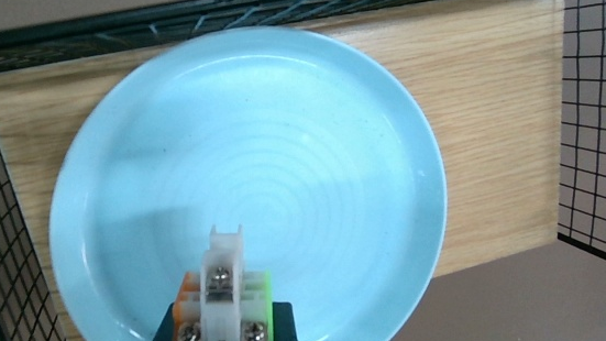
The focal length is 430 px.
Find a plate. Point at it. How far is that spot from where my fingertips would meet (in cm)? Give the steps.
Where the fingertips would meet: pixel (230, 327), depth ≈ 16.4 cm
Plate: pixel (274, 131), depth ≈ 20.4 cm
Forward = object depth - fingertip depth = 20.4 - 16.4 = 4.0 cm
Right of the fingertips ≈ 1.8 cm
Down from the fingertips ≈ -7.9 cm
Distance = sqrt(forward^2 + right^2 + down^2) = sqrt(4.0^2 + 1.8^2 + (-7.9)^2) = 9.0 cm
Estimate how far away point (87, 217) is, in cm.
18.5
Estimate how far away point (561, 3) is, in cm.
22.7
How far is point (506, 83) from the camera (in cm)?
23.1
